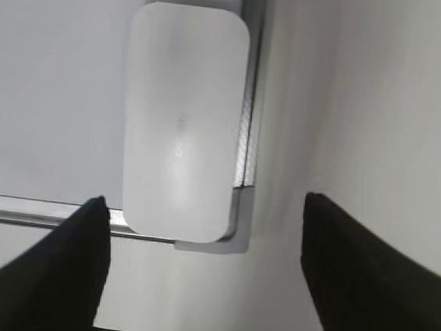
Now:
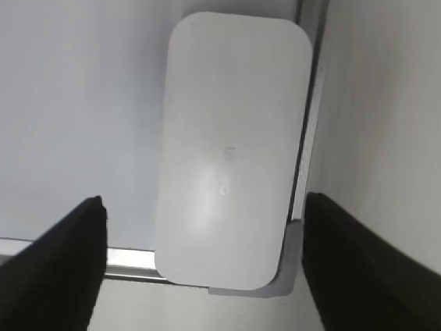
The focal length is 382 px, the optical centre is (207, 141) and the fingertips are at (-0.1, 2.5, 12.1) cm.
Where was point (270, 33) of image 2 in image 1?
[215, 20]
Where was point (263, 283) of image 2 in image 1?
[214, 238]
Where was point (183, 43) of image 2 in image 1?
[142, 28]
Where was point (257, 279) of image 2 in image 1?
[211, 233]
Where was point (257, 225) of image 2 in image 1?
[209, 186]
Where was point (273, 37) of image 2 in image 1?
[217, 24]
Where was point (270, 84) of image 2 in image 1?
[216, 64]
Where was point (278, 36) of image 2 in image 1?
[221, 23]
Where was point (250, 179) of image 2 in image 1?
[201, 146]
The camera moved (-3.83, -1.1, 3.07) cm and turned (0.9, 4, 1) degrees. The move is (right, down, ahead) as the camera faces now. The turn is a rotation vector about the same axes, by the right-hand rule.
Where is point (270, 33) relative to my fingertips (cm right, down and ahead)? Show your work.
Match in image 1: (215, 20)
Lens distortion: small
With the camera's turn undone = (215, 20) rotated by (-0.9, -4, -1) degrees = (186, 27)
Parallax in x = 186 - 270 = -84 px
Pixels from centre = 186 - 207 = -21 px
Depth = (focal length * move right - pixels from centre * move ahead) / parallax = (382 * (-3.83) - (-21) * 3.07) / (-84) = (-1463.06 - (-64.47)) / (-84) = -1398.59 / (-84) = 16.6 cm
Right of the camera = (x - centre x) * depth / focal length = (270 - 207) * 16.6 / 382 = 2.7 cm
Down from the camera = (y - centre y) * depth / focal length = (33 - 141) * 16.6 / 382 = -4.7 cm
Offset = (right, down, depth) - fingertips = (2.7, -4.7, 16.6) - (-0.1, 2.5, 12.1) = (2.8, -7.2, 4.5) cm
Between the fingers? no
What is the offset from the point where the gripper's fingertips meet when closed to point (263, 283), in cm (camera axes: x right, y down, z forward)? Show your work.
Match in image 1: (214, 238)
Lens distortion: small
With the camera's turn undone = (214, 238) rotated by (-0.9, -4, -1) degrees = (189, 245)
Parallax in x = 189 - 263 = -74 px
Pixels from centre = 189 - 207 = -18 px
Depth = (focal length * move right - pixels from centre * move ahead) / parallax = (382 * (-3.83) - (-18) * 3.07) / (-74) = (-1463.06 - (-55.26)) / (-74) = -1407.8 / (-74) = 19.0 cm
Right of the camera = (x - centre x) * depth / focal length = (263 - 207) * 19.0 / 382 = 2.8 cm
Down from the camera = (y - centre y) * depth / focal length = (283 - 141) * 19.0 / 382 = 7.1 cm
Offset = (right, down, depth) - fingertips = (2.8, 7.1, 19.0) - (-0.1, 2.5, 12.1) = (2.9, 4.6, 6.9) cm
Between the fingers? no
